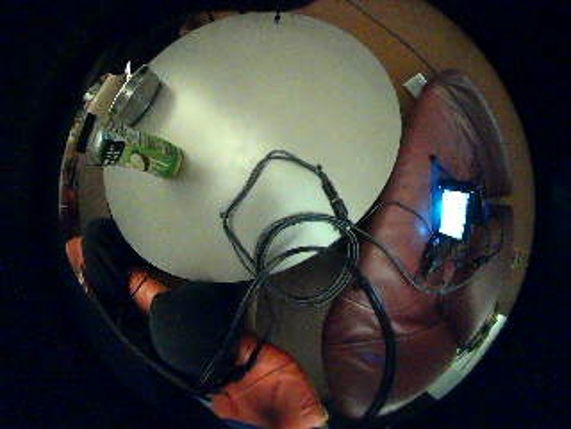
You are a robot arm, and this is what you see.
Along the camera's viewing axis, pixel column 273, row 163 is 19.3 cm out.
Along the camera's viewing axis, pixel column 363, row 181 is 19.9 cm out.
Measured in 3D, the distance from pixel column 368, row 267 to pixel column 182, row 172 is 35.6 cm.
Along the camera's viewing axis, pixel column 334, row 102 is 19.1 cm out.
